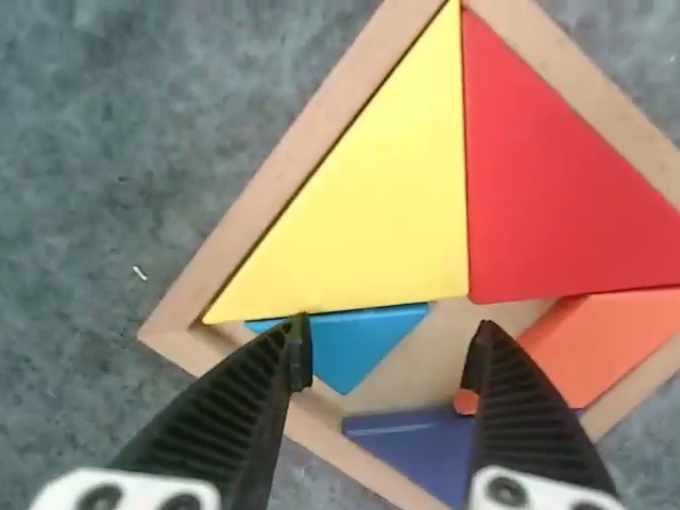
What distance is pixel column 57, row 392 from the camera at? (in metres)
0.147 metres
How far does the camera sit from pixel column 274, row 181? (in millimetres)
119 millimetres
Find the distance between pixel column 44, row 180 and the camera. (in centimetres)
12.6 centimetres
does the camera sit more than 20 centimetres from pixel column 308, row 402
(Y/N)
N
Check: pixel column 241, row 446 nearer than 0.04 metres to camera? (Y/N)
N
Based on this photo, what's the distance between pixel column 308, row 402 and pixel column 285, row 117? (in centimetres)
8.2 centimetres
